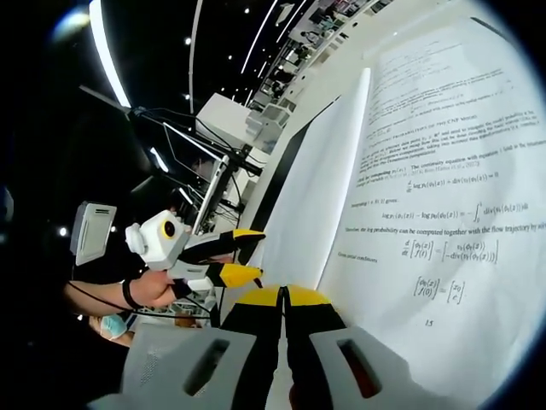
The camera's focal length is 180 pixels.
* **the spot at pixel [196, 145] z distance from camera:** 0.483 m.
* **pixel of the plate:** No plate in view.
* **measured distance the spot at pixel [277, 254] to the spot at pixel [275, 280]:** 0.033 m.
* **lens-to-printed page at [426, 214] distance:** 0.061 m.
